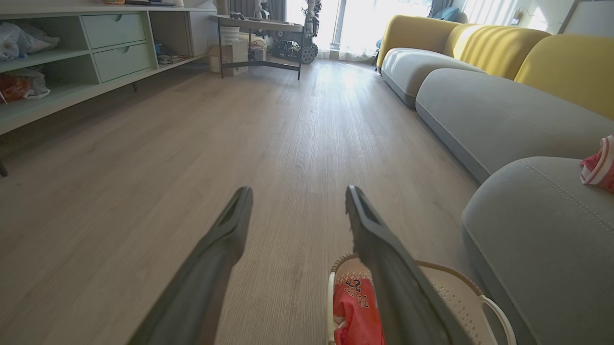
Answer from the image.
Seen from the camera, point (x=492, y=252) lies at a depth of 55.5cm.
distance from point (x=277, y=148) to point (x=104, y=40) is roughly 103.0cm
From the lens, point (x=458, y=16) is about 294.6cm away.
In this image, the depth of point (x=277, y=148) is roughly 115.2cm.
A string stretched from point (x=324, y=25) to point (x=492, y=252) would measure 395.7cm.
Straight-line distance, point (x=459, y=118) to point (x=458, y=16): 273.2cm.
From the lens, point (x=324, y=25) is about 367.5cm away.
